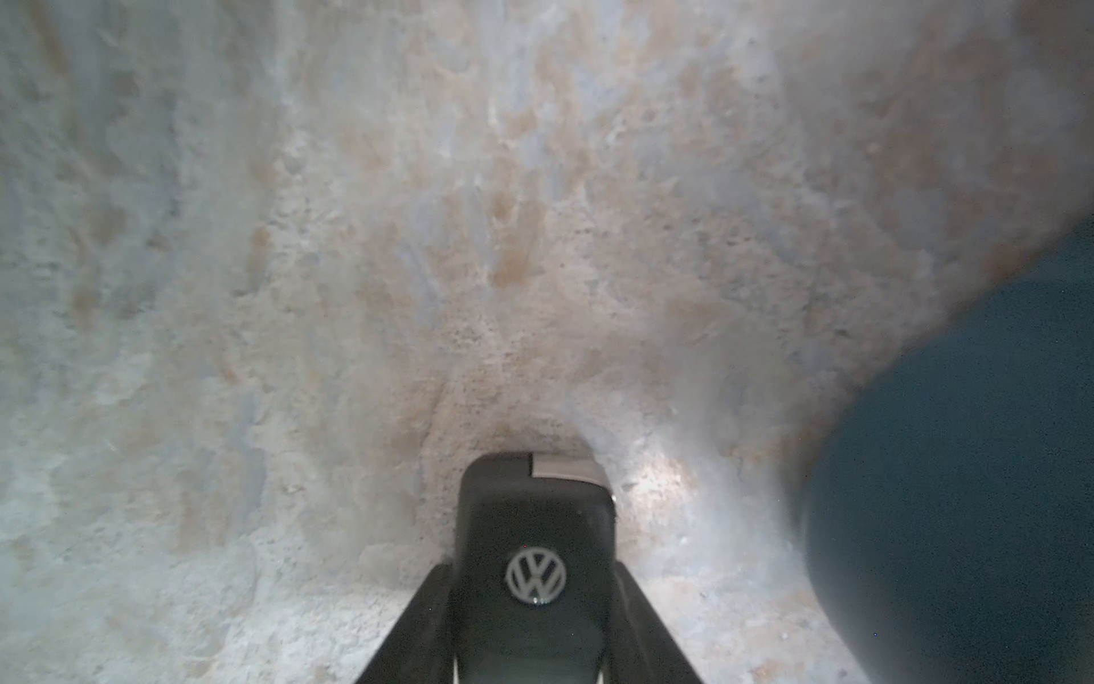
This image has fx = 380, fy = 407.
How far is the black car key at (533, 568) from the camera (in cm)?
7.4
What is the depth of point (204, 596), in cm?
9.2
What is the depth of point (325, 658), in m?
0.097
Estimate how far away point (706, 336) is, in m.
0.076
